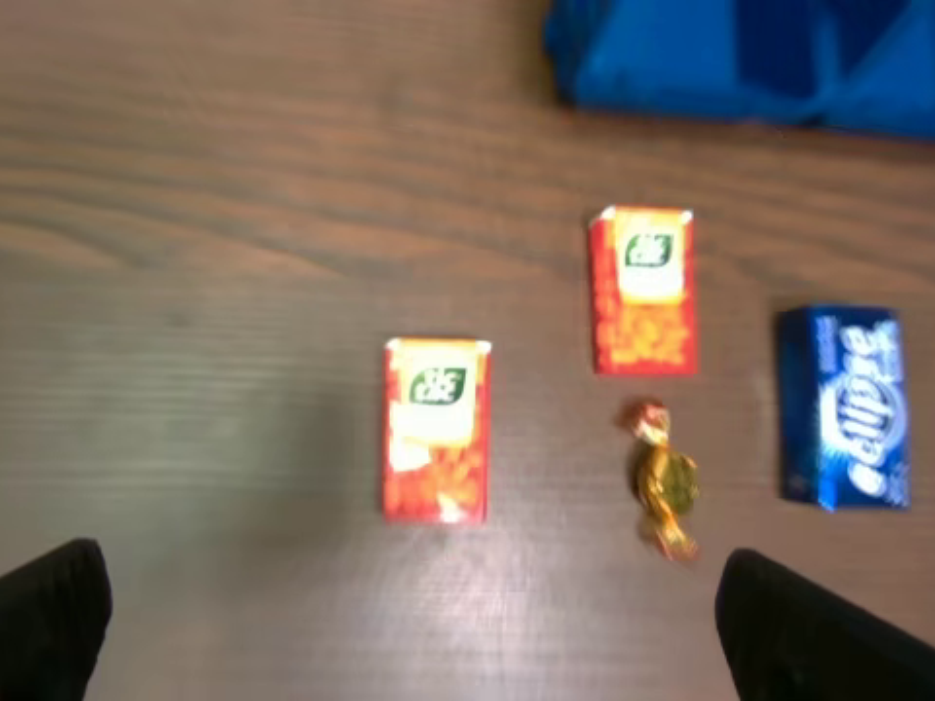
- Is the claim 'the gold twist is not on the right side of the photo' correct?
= no
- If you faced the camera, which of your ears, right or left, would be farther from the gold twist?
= right
